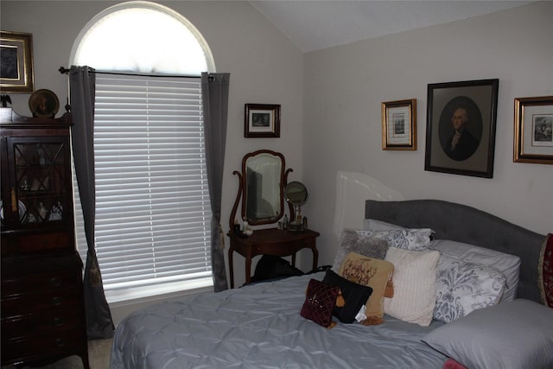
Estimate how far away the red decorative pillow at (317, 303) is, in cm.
254.5
